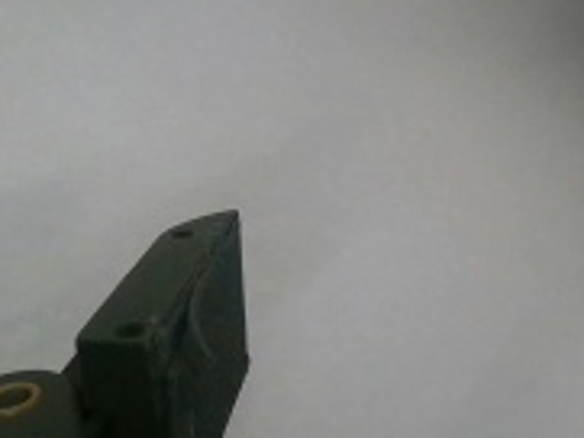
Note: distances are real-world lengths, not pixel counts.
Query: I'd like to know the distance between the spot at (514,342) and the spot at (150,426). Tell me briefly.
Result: About 130 mm.
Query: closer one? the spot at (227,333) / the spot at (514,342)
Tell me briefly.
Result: The spot at (227,333), it seems.
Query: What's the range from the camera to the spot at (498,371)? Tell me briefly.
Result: 171 mm from the camera.
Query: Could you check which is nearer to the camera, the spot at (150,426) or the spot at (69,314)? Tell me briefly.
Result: The spot at (150,426), by the look of it.
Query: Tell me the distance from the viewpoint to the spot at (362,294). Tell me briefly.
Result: It's about 164 mm away.
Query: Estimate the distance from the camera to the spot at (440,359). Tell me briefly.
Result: Somewhere near 166 mm.
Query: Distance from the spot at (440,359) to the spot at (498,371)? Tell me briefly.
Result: Estimated: 18 mm.
